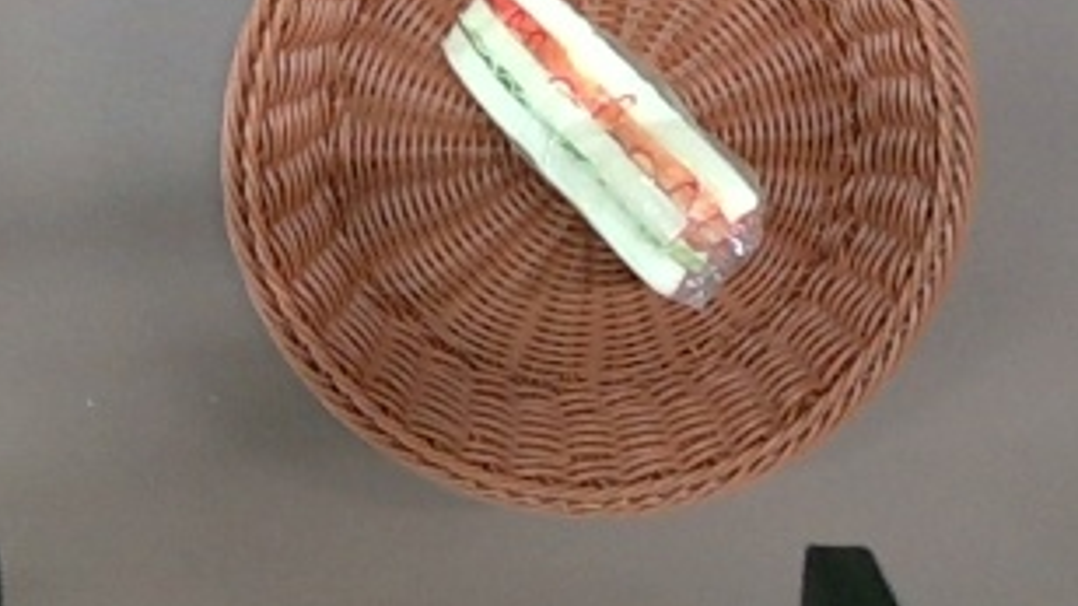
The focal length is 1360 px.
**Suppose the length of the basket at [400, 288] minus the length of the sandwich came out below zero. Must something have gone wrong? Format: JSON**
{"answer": "yes"}

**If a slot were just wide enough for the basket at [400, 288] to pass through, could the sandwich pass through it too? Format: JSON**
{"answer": "yes"}

